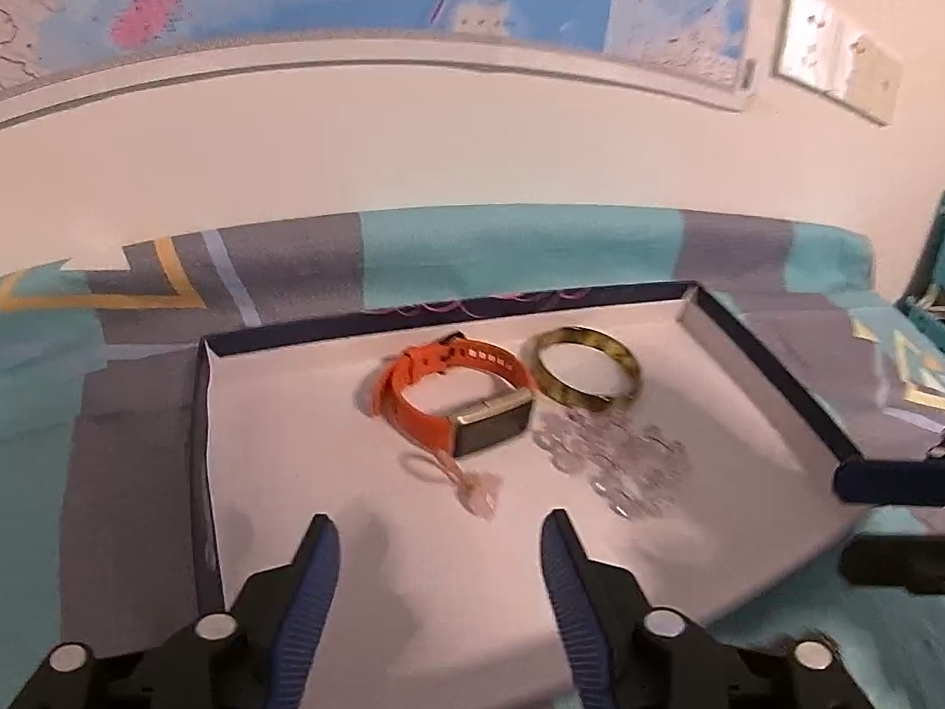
<question>i wonder if the orange watch is wider than 0.03 m
Answer yes or no.</question>
<answer>Yes</answer>
<question>depth from camera for the white tray
Use metres. Digits only.</question>
<answer>0.168</answer>
<question>At what distance from the camera does the orange watch appear (metres)? Digits only.</question>
<answer>0.217</answer>
<question>How far is the orange watch at pixel (492, 421) to the white tray at pixel (440, 632) (metres)? Digits only.</question>
<answer>0.089</answer>
